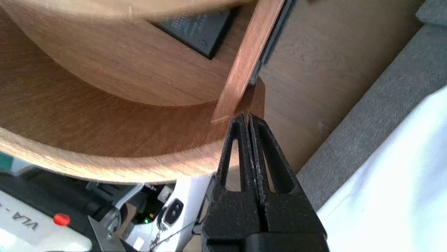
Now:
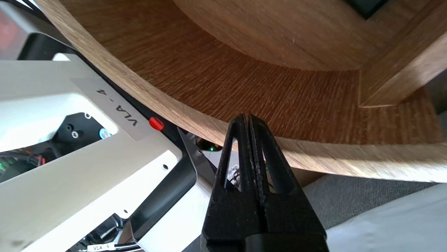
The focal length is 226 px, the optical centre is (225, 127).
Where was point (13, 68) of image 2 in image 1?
out of view
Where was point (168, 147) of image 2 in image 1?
[74, 240]
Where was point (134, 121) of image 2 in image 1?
[35, 224]
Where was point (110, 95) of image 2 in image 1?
[7, 205]
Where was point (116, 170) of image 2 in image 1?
out of view
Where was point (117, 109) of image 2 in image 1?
[14, 217]
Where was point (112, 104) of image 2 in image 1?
[9, 213]
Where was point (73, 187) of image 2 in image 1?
out of view
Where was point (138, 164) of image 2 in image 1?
out of view
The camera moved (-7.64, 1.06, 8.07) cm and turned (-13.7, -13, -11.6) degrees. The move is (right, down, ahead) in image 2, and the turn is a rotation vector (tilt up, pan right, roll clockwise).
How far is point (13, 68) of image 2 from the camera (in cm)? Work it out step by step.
In image 1: out of view, so can't triangulate
Estimated depth ≈ 22.1 cm
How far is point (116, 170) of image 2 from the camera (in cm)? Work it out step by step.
In image 1: out of view, so can't triangulate
Estimated depth ≈ 20.3 cm
